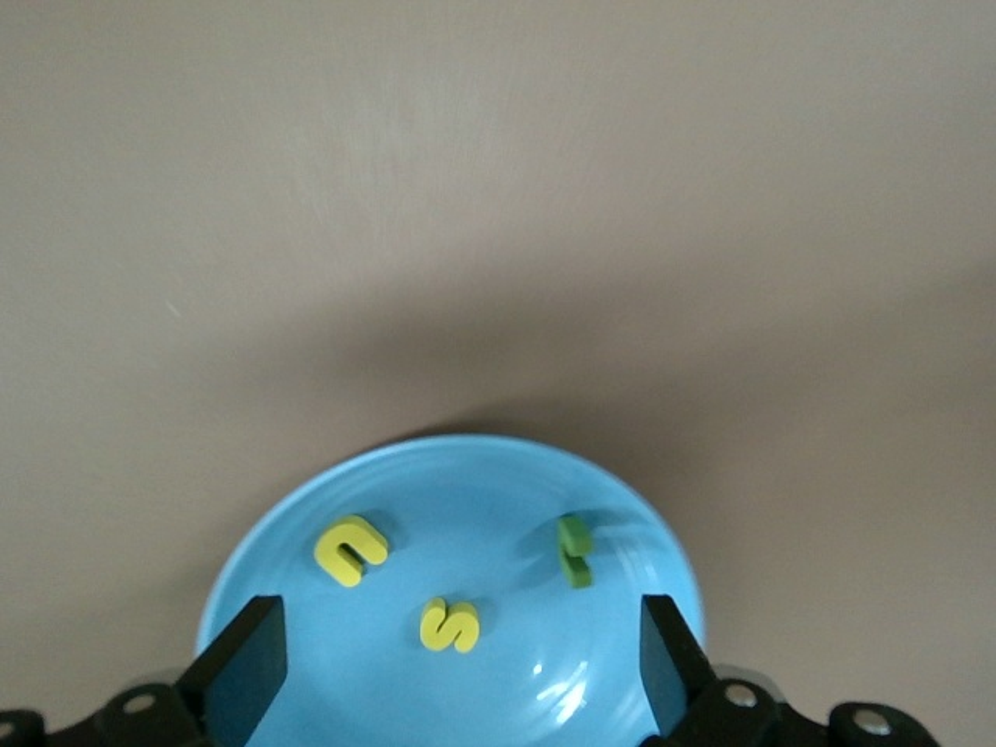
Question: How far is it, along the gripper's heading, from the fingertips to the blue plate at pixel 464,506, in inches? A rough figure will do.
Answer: Along where the gripper points, the separation between its tips and the blue plate at pixel 464,506 is 3 in.

